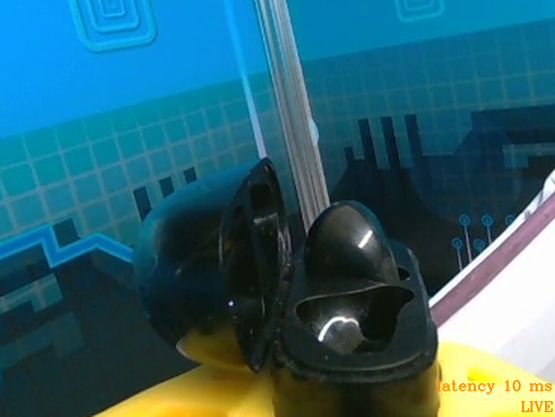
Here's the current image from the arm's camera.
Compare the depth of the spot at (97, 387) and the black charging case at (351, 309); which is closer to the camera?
the black charging case at (351, 309)
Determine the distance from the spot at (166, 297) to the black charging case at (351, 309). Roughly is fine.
about 24 millimeters
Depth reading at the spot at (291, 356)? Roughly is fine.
about 66 millimeters
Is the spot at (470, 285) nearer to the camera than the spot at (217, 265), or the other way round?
the spot at (217, 265)
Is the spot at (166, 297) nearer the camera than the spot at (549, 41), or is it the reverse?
the spot at (166, 297)
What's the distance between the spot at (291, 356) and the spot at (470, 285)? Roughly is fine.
about 167 millimeters
